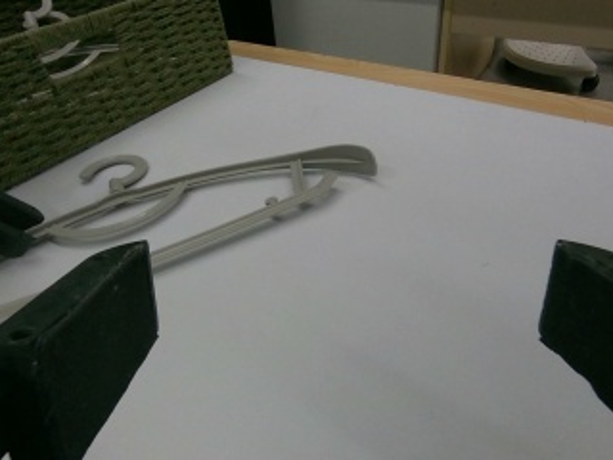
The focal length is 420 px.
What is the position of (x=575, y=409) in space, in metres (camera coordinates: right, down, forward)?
(0.130, 0.087, 0.199)

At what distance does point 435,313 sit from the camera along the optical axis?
250 mm

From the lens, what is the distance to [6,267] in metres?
0.323

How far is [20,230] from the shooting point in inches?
12.67

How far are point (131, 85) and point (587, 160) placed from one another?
0.462 meters

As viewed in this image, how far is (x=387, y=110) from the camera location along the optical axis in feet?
1.453

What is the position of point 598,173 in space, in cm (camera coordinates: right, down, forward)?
(23.4, -4.5, 32.9)

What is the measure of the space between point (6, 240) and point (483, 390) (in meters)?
0.340

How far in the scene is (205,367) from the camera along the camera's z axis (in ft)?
0.788

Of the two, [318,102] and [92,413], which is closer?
[92,413]

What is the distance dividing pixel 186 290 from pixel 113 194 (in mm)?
141

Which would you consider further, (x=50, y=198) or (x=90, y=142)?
(x=90, y=142)

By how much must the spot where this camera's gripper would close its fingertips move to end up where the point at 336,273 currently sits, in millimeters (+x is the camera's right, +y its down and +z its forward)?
(10, 23, 171)

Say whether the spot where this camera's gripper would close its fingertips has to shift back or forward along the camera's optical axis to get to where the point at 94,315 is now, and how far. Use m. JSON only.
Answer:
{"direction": "back", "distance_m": 0.042}

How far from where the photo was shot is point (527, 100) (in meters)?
0.450

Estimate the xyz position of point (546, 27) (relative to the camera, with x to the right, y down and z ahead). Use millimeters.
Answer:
(711, -598, 1216)

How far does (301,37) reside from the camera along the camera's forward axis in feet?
5.606

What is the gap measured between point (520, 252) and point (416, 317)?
0.091m

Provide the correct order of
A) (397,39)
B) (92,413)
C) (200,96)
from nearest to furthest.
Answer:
(92,413) → (200,96) → (397,39)

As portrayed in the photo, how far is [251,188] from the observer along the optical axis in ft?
1.197

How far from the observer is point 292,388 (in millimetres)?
225

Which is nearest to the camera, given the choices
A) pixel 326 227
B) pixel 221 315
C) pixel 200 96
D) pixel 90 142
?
pixel 221 315

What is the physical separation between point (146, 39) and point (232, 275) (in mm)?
325

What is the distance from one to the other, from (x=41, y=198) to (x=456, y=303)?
377 mm

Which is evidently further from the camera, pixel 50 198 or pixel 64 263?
pixel 50 198

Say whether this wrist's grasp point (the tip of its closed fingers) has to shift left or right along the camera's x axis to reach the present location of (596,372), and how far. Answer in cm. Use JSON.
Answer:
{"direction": "right", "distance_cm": 4.6}

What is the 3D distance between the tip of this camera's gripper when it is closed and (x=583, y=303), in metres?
0.055
